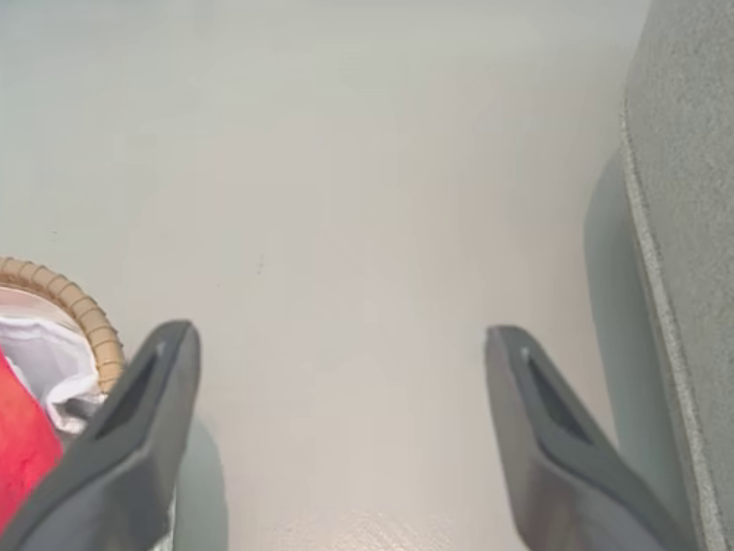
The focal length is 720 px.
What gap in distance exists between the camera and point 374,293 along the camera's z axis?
43.7cm

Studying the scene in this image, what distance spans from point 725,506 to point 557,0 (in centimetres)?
41.6

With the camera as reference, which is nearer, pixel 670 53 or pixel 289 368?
pixel 670 53

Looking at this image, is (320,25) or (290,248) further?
(320,25)

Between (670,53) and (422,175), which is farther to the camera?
(422,175)

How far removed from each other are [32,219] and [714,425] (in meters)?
0.424

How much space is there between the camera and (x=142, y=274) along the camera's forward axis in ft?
1.481

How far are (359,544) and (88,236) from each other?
265mm

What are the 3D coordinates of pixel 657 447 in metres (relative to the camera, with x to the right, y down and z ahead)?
(0.150, 0.089, 0.382)

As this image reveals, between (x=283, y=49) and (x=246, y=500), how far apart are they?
33.4cm

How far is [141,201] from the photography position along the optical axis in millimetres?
479

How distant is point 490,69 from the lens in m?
0.519

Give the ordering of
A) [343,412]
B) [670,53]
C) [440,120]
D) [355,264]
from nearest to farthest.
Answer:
1. [670,53]
2. [343,412]
3. [355,264]
4. [440,120]

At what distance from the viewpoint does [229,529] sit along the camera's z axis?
0.374 meters

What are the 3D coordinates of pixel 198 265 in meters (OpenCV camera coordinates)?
(-0.107, -0.006, 0.453)

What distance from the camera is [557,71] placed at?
51.5 centimetres

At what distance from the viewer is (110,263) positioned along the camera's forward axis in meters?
0.457

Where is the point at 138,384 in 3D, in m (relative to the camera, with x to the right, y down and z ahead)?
(-0.030, 0.014, 0.092)

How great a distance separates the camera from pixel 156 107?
0.521 metres

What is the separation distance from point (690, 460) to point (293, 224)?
0.888 ft

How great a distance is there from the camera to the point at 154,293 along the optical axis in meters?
0.445

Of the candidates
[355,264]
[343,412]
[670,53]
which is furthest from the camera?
[355,264]

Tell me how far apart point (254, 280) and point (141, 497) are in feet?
1.204
